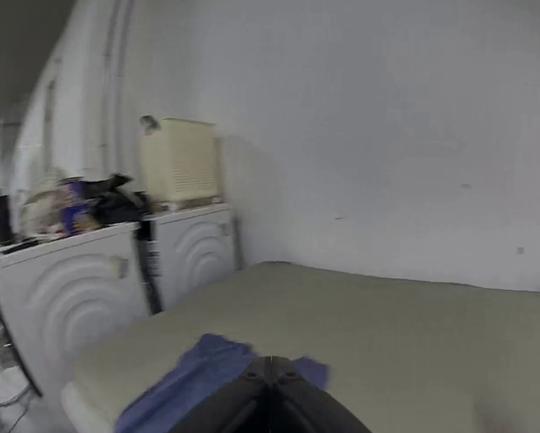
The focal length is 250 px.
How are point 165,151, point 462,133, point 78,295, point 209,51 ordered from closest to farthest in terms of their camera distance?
point 78,295 → point 462,133 → point 165,151 → point 209,51

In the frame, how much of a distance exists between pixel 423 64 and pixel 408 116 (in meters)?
0.306

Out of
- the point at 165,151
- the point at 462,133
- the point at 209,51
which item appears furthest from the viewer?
the point at 209,51

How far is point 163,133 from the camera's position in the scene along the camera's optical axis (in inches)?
47.09

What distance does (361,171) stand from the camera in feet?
3.889

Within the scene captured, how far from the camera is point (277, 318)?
2.556ft

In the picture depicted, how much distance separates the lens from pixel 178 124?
123.6cm

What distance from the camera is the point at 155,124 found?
121.6cm

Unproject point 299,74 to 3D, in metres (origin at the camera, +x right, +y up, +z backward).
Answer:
(0.156, 0.802, -1.270)

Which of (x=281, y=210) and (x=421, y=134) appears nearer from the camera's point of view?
(x=421, y=134)

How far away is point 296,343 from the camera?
2.069 ft

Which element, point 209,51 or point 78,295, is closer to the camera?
point 78,295

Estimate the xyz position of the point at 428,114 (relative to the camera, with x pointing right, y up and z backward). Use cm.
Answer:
(74.1, 51.1, -98.6)

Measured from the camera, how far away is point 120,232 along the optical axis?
0.815 meters

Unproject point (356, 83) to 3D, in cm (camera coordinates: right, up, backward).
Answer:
(42.7, 69.0, -113.4)

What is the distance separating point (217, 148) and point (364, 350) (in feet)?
4.700

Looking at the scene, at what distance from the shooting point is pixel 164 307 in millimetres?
979

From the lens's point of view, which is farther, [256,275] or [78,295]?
[256,275]

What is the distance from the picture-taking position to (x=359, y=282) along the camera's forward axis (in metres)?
1.068

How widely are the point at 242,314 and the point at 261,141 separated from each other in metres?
1.000

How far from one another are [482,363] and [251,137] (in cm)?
149.8

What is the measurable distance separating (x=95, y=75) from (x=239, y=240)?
1.677 m

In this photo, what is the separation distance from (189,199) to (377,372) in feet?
3.883
